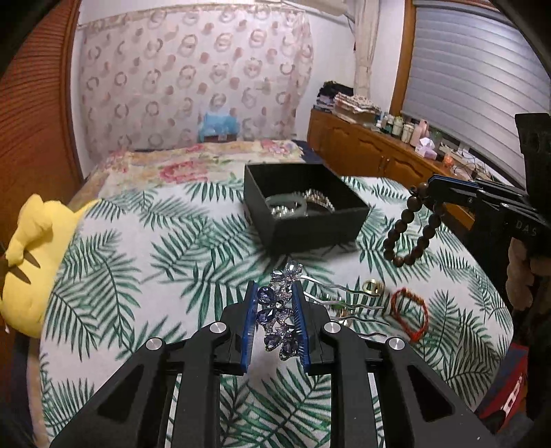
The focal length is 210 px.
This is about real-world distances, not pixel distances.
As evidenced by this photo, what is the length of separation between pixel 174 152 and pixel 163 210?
3.748 ft

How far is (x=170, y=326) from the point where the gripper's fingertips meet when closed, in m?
0.109

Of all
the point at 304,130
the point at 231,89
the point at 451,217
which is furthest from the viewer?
the point at 304,130

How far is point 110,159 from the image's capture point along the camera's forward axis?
97.7 centimetres

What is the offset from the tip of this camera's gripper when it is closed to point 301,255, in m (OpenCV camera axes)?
(0.031, -0.010, 0.117)

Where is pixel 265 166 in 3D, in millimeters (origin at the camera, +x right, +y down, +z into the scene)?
(-14, -98, 293)

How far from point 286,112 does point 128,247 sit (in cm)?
214.7

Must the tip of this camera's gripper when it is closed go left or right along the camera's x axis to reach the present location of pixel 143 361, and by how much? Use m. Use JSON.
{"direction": "left", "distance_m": 0.047}

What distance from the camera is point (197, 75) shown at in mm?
1417

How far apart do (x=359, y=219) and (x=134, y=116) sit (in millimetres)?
2109

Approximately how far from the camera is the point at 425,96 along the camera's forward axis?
45.91 inches

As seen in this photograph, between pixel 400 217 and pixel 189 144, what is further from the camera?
pixel 189 144

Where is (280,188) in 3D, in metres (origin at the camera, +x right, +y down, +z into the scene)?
(0.008, -0.071, 0.321)

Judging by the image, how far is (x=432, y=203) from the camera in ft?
0.483

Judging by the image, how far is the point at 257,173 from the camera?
29.4cm

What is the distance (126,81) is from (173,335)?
214.1 cm

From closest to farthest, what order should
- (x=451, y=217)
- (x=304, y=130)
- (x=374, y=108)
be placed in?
(x=451, y=217), (x=374, y=108), (x=304, y=130)

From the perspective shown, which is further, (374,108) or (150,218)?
(374,108)

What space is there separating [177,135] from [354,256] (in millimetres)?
2044

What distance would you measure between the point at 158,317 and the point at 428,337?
0.285m

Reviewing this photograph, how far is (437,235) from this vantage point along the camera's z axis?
32.4 centimetres

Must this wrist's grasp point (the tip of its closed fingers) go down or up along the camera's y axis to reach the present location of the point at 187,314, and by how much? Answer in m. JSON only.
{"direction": "down", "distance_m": 0.039}

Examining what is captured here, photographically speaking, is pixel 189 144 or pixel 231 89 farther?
pixel 189 144

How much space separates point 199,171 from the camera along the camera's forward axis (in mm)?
1012

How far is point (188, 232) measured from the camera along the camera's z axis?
0.252 m

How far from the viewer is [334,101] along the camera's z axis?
5.372 ft

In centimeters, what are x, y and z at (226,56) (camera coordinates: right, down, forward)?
(-44.6, -162.6, 138.5)
